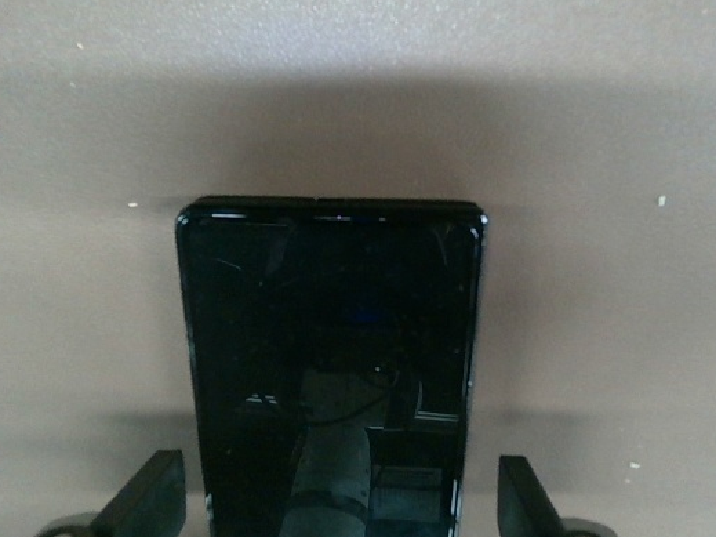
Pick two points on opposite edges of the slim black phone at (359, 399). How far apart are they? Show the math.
True span ≈ 6.9 cm
Edges: (196, 399), (468, 399)
Span in the image = 468 − 196 = 272 px
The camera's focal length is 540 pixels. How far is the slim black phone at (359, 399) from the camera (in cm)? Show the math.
Depth = focal length × true span / span in the image = 540 × 6.9 / 272 = 13.7 cm
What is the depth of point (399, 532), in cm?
14.8
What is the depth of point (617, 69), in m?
0.12
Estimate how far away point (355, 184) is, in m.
0.13
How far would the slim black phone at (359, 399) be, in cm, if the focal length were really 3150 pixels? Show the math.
Depth = focal length × true span / span in the image = 3150 × 6.9 / 272 = 79.9 cm
